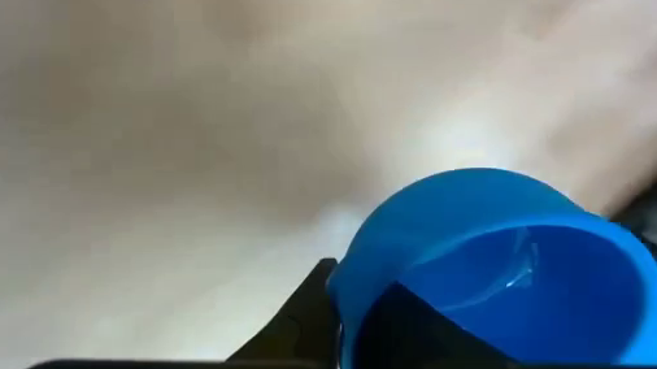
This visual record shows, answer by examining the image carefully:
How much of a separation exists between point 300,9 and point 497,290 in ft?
0.303

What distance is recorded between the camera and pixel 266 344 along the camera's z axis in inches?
2.41

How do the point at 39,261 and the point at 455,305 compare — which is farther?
the point at 455,305

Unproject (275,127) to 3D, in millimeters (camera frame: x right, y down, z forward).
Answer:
(-13, -14, 105)

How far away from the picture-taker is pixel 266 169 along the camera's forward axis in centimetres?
10.9

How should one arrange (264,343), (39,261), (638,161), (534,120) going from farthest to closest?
(638,161) → (534,120) → (39,261) → (264,343)

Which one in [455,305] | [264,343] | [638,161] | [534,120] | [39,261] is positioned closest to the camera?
[264,343]

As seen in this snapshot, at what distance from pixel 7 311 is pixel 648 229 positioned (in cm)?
30.6

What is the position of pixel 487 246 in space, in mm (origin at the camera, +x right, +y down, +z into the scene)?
(43, 17, 116)

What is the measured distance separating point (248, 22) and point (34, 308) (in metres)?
0.081

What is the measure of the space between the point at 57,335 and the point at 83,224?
0.033 metres

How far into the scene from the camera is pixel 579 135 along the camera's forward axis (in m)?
0.189

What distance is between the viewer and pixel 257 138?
0.103 m

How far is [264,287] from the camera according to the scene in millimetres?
129

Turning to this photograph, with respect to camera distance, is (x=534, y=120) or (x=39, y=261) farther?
(x=534, y=120)

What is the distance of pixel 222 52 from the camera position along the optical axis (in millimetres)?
89

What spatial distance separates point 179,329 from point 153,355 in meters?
0.011

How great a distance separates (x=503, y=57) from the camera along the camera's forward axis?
0.138 meters

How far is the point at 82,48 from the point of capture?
75 millimetres

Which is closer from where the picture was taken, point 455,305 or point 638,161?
point 455,305

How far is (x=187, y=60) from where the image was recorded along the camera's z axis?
8.6 cm

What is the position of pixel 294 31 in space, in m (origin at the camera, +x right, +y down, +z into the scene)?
(-0.008, -0.034, 0.096)
